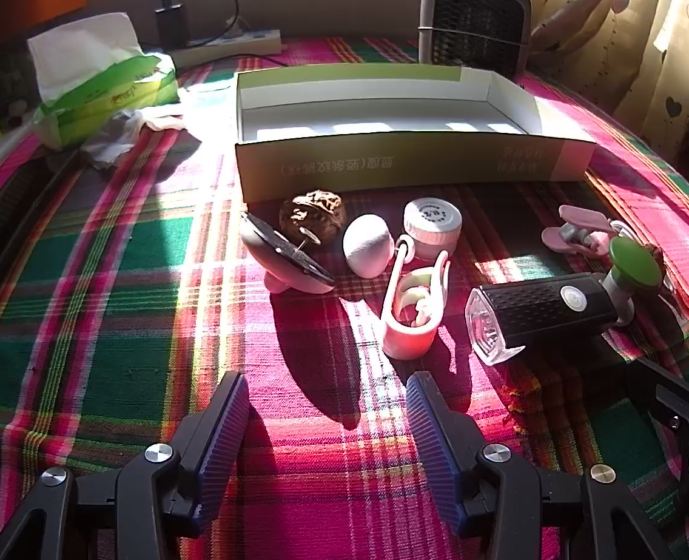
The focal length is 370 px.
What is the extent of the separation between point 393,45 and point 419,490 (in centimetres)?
59.3

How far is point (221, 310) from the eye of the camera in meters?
0.15

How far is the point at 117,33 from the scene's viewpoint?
0.836 feet

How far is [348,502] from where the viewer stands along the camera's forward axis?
100 millimetres

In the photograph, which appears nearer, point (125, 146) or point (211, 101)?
point (125, 146)

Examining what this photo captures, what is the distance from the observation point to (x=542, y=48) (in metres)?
0.50

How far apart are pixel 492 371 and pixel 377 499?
65mm

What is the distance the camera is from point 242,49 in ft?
1.38

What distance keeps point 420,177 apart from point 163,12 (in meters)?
0.46

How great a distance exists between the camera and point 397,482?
105 mm

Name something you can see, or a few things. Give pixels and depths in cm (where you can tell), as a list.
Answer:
- pink loop-shaped holder (413, 310)
- plaid cloth (86, 298): 14.9 cm
- small white jar (432, 226): 16.1 cm
- tissue pack (104, 80): 26.2 cm

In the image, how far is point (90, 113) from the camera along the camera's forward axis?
0.785 feet

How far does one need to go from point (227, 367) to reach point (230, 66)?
0.41 meters

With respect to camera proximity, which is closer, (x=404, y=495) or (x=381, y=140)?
(x=404, y=495)

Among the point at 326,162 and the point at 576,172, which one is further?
the point at 576,172

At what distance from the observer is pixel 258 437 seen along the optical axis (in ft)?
0.37

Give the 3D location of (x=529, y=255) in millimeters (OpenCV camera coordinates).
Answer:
(97, -13, 179)

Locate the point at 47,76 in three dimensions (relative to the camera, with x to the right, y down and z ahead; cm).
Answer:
(-25.2, -17.8, 20.9)
